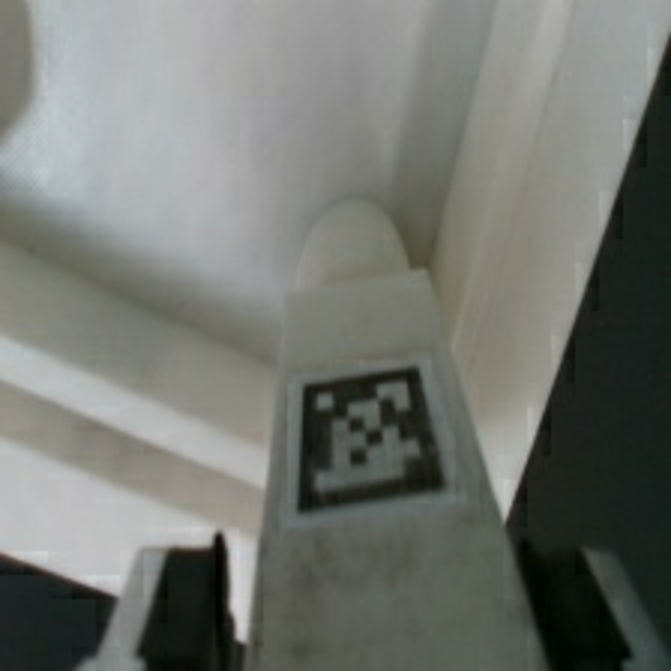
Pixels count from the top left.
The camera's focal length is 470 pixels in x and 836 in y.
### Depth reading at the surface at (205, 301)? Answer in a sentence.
The distance between the lens and the surface at (205, 301) is 13.0 cm.

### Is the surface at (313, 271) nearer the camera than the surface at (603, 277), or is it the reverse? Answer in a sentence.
Between the surface at (313, 271) and the surface at (603, 277), the one closer to the camera is the surface at (313, 271).

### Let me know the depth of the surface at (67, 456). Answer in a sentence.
The camera depth at the surface at (67, 456) is 11.3 cm.

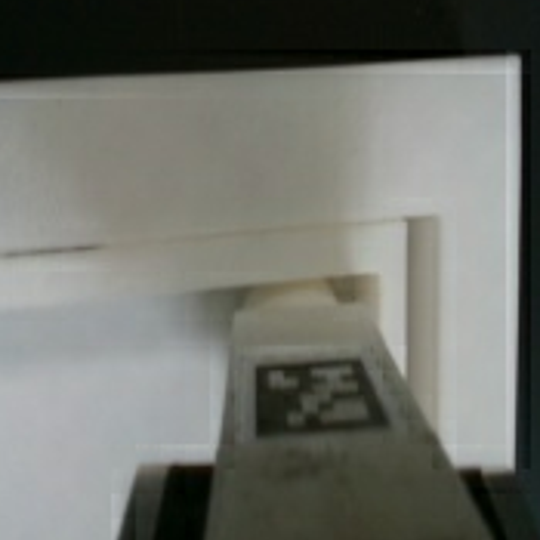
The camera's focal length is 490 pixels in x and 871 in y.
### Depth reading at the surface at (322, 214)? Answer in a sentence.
The distance between the lens and the surface at (322, 214) is 11.0 cm.

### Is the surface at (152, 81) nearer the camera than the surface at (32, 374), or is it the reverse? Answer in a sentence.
Between the surface at (152, 81) and the surface at (32, 374), the one closer to the camera is the surface at (152, 81).

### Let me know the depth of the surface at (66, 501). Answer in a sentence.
The camera depth at the surface at (66, 501) is 14.0 cm.

